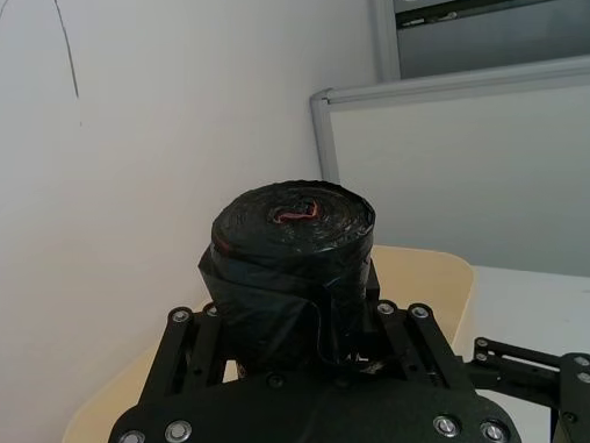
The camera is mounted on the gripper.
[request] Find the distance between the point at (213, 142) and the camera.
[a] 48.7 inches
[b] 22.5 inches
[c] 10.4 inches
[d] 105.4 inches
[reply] b
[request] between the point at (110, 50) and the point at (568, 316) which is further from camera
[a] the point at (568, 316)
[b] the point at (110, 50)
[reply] a
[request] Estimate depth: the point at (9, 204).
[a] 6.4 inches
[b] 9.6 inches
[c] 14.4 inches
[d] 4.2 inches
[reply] c
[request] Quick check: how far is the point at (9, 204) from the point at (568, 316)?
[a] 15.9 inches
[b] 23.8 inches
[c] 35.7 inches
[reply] b
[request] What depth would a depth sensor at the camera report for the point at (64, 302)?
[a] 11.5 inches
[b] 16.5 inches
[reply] b
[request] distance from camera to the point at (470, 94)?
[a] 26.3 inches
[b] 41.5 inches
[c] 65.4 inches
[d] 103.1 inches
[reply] a
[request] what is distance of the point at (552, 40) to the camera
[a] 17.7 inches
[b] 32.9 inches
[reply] b
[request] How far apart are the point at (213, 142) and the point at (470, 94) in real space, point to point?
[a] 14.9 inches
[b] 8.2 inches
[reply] a
